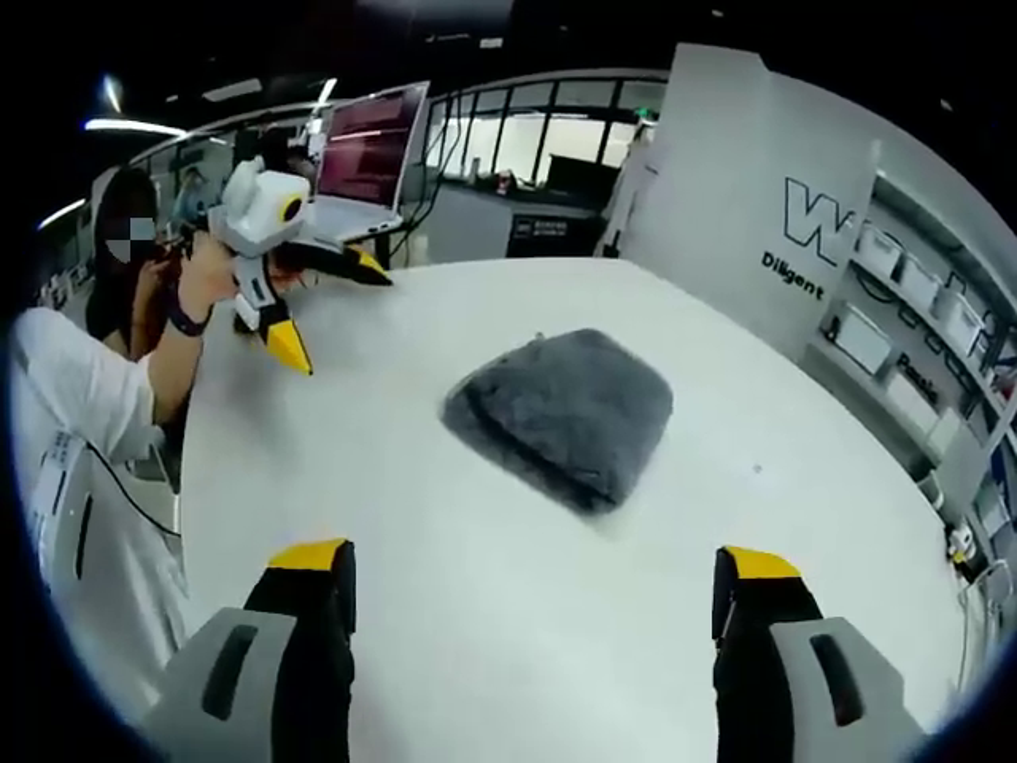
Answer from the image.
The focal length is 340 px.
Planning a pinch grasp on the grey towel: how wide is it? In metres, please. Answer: 0.168 metres
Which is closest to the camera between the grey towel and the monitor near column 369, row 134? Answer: the grey towel
